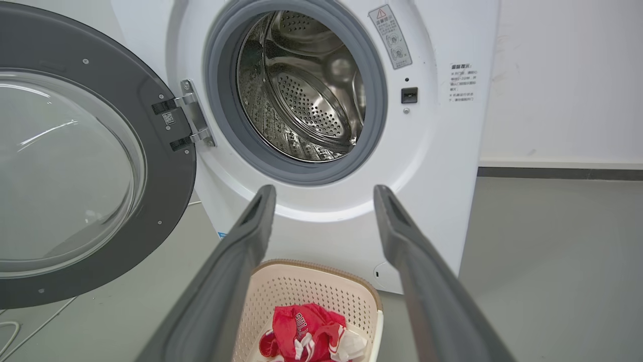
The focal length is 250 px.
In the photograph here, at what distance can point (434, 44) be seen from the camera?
0.30 m

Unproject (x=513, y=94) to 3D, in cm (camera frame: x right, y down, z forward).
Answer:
(61.8, -26.8, 77.2)

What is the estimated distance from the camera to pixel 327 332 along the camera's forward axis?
0.44 meters

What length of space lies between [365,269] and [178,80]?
1.843 ft

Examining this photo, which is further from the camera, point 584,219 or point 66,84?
point 584,219

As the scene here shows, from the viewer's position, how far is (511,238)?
686 mm

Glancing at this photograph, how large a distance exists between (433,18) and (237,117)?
1.294 feet

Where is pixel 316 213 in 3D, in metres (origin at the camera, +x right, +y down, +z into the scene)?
(-0.006, 0.076, 0.540)

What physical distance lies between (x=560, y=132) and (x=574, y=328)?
607 mm

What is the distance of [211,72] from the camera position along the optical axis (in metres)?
0.45

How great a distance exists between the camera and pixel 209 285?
6.7cm

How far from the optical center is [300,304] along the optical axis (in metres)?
0.61

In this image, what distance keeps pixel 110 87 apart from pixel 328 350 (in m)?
0.58

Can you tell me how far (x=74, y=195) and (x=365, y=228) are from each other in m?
0.51

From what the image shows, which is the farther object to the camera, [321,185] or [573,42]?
[573,42]

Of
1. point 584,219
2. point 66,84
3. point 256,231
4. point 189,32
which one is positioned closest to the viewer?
point 256,231

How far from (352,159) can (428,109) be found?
14.7cm

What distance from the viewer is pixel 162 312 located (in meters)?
0.68

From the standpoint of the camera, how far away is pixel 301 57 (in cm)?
75.3

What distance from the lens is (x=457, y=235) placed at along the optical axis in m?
0.44

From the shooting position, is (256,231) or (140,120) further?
(140,120)

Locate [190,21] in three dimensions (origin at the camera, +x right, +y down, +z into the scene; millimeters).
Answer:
(-218, -267, 414)

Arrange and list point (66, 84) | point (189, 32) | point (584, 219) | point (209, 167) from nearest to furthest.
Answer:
point (66, 84), point (189, 32), point (209, 167), point (584, 219)
